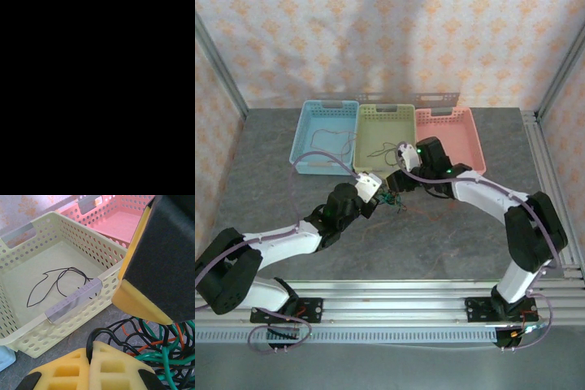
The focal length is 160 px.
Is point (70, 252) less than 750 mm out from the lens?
yep
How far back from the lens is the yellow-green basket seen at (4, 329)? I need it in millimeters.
211 mm
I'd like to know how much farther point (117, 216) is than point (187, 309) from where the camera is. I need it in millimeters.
406 mm
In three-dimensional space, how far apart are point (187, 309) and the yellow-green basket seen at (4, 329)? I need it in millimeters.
220 mm
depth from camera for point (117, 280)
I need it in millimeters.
243 mm
